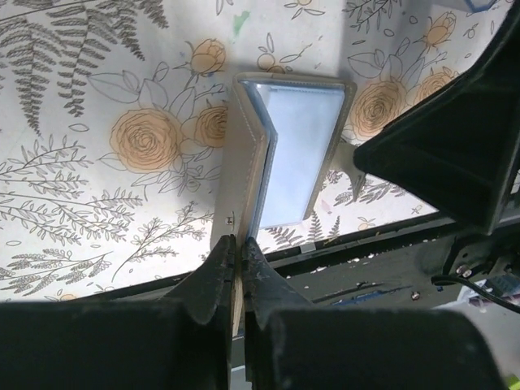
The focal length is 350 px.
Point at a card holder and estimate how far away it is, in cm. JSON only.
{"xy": [288, 107], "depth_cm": 19.4}
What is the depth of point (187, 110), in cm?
19.4
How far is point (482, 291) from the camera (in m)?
0.339
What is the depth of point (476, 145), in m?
0.147
